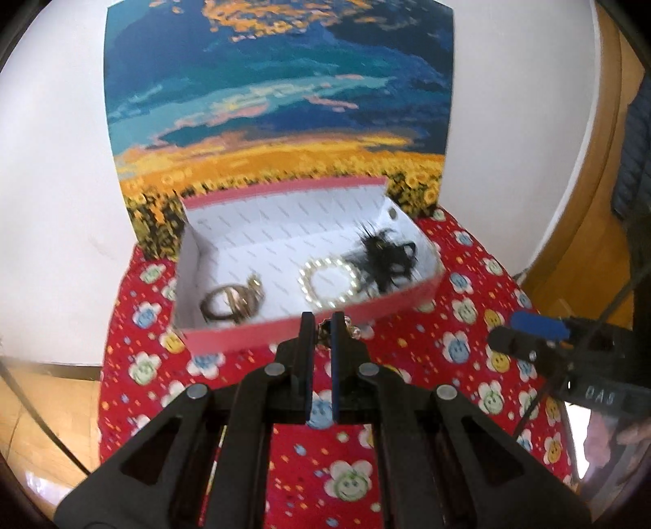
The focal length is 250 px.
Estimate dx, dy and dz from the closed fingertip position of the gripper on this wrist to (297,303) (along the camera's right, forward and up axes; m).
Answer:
(-0.027, 0.140, -0.014)

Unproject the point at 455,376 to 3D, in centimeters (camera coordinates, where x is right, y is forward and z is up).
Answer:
(13.6, 20.9, -11.9)

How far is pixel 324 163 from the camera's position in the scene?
31.6cm

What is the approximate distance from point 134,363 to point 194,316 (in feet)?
0.304

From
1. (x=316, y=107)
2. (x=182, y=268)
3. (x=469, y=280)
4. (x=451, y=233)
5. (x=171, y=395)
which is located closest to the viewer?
(x=171, y=395)

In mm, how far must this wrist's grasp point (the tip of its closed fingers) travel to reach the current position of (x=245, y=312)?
145

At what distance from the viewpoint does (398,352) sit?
0.231 meters

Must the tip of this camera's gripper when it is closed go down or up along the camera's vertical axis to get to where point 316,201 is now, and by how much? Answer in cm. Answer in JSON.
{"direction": "up", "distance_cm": 11.3}

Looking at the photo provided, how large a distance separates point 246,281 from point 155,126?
0.224 meters

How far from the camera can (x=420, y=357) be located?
226 mm

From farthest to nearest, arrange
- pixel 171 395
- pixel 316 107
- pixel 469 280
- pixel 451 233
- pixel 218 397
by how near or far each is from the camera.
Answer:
pixel 451 233
pixel 469 280
pixel 316 107
pixel 171 395
pixel 218 397

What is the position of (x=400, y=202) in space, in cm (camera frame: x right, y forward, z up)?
(12.9, 38.7, 9.3)

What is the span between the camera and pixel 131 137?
21.3cm

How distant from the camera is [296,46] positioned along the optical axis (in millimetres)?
214

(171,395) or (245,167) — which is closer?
(171,395)

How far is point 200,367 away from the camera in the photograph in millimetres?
207

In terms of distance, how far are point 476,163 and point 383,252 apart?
366 mm

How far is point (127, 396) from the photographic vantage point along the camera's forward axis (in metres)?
0.166

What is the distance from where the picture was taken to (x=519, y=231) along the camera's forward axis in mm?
668

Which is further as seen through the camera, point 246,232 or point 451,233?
point 451,233

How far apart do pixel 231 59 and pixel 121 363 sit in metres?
0.362

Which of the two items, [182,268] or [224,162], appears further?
[224,162]

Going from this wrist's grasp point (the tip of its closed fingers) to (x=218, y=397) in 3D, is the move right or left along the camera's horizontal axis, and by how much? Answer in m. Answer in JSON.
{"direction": "left", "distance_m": 0.033}

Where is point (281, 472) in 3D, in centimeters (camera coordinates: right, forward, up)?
(-3.2, 14.4, -17.0)

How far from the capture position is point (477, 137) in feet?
1.300

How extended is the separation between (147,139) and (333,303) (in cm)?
30.0

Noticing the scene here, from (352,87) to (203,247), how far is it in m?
0.294
